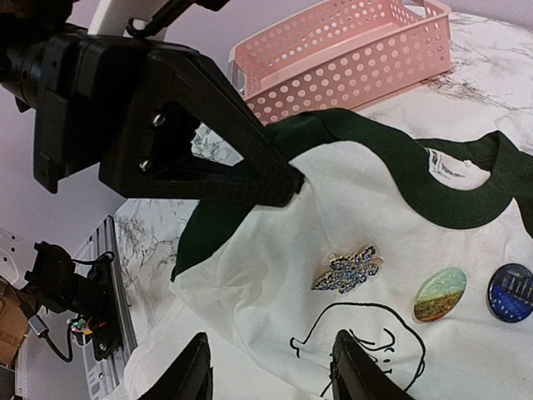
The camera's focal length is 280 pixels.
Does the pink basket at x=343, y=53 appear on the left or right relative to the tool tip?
Right.

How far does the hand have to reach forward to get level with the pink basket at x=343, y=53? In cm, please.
24.5 cm.

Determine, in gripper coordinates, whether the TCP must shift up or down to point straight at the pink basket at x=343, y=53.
Up.

